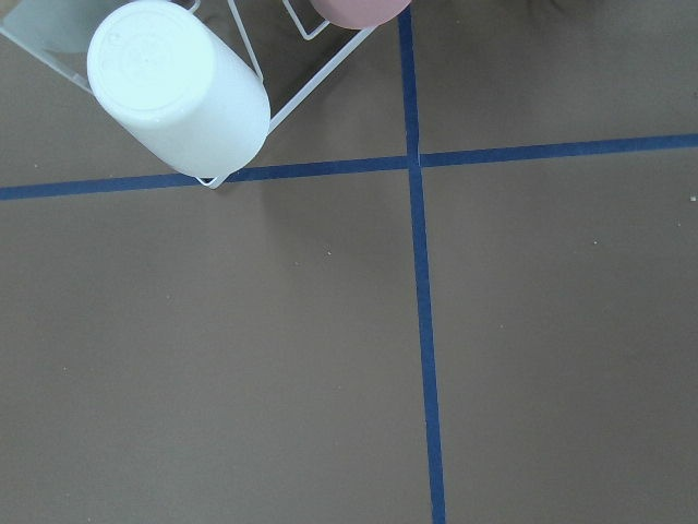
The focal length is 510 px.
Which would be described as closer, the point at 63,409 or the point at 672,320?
the point at 672,320

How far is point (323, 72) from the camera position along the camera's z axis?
37.7 cm

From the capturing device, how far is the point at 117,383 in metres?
0.39

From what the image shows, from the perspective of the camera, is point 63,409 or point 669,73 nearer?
point 669,73

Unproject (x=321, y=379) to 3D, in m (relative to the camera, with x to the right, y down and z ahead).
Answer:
(-0.021, 0.086, 0.382)

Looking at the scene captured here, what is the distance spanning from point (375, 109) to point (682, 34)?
229 millimetres

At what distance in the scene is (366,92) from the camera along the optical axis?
38.1 centimetres

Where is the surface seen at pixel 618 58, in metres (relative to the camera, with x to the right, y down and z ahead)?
(0.197, -0.151, 0.370)

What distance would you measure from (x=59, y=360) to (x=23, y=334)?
0.117ft

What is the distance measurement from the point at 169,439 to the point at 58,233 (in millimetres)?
182

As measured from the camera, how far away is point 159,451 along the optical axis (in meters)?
0.39

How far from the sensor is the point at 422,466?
0.38 m

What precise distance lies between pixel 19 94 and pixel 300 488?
1.234 ft

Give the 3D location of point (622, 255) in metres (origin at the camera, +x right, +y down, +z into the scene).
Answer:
(0.199, -0.007, 0.369)

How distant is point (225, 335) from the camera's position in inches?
15.21

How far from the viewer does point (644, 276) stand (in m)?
0.37

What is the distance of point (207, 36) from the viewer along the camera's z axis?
227 millimetres

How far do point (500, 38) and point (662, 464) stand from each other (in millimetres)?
334

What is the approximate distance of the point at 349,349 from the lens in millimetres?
381

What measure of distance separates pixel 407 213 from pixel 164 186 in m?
0.19
